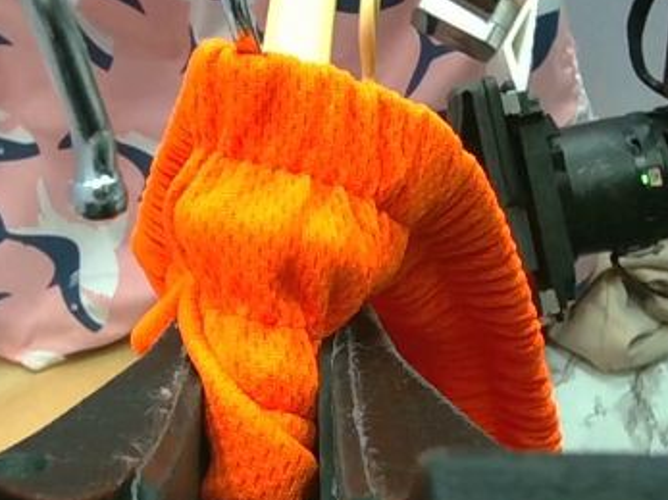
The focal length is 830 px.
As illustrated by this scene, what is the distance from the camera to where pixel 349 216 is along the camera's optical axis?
0.109m

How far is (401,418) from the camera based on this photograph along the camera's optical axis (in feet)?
0.286

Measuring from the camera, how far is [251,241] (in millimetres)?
105

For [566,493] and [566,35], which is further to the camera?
[566,35]

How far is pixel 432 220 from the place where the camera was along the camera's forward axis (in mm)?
127

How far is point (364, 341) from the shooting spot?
0.371 ft

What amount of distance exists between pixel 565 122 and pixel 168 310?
0.488 metres

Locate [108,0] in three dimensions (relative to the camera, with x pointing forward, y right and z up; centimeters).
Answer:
(56.2, -15.6, 17.2)

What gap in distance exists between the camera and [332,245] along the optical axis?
10.6 centimetres

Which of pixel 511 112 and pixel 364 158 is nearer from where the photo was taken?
pixel 364 158

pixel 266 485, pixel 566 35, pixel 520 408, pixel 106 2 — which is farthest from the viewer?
pixel 106 2

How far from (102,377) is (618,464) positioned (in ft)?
1.943

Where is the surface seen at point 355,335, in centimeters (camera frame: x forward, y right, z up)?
(11.5, 0.3, -1.2)

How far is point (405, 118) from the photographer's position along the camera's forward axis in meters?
0.112

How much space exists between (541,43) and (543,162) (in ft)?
0.716

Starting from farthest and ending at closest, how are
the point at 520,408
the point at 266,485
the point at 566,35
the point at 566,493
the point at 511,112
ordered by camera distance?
1. the point at 566,35
2. the point at 511,112
3. the point at 520,408
4. the point at 266,485
5. the point at 566,493

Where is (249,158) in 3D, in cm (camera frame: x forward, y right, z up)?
(10.9, -1.1, 1.2)

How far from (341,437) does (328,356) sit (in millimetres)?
25

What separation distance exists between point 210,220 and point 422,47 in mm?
440

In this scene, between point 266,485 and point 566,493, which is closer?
point 566,493

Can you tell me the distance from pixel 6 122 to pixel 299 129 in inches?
22.62

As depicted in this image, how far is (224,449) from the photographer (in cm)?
9.9

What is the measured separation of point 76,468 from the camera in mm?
72
